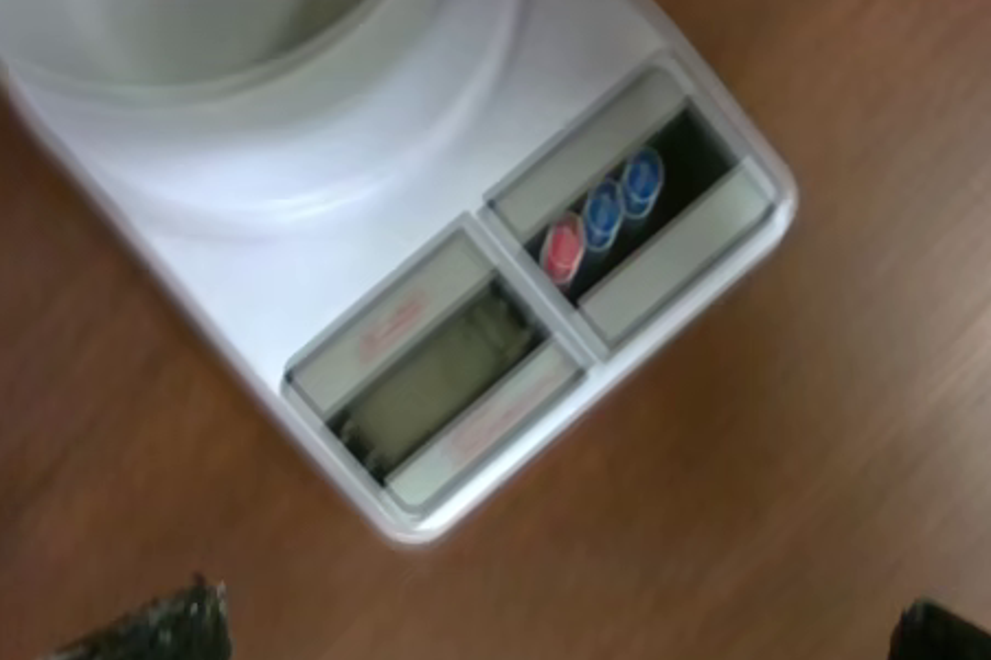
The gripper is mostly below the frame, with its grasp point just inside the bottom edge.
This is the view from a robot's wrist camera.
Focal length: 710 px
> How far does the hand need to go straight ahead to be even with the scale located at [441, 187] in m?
Close to 0.133 m.
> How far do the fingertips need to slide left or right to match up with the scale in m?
0.036 m to the left, approximately.
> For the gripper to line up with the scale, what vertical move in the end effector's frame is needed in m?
Around 0.034 m up, I think.
